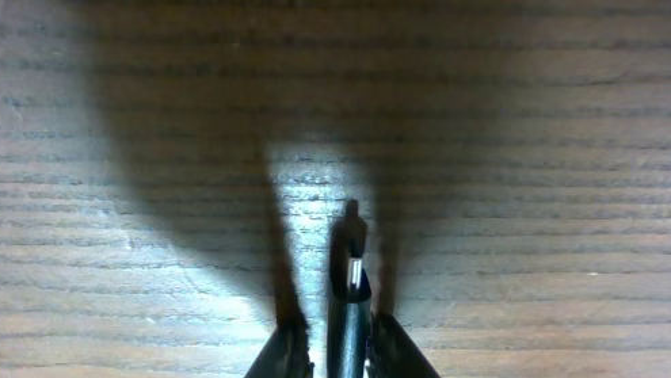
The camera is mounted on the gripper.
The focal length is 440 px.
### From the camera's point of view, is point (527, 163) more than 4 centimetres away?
Yes

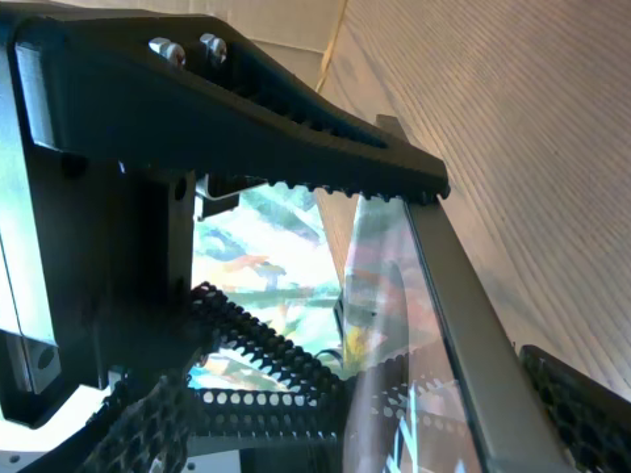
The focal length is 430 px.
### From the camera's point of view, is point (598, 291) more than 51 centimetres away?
No

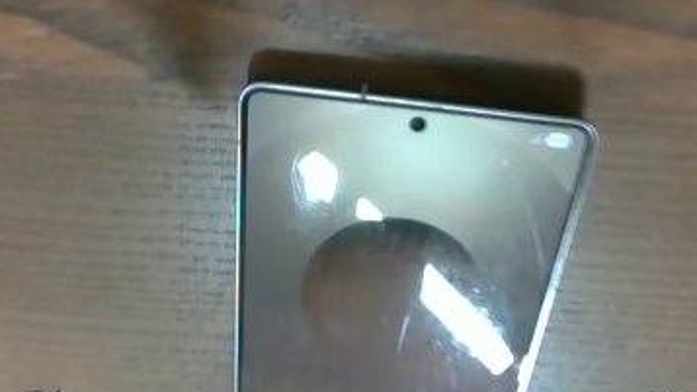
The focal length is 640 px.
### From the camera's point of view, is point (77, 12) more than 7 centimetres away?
Yes

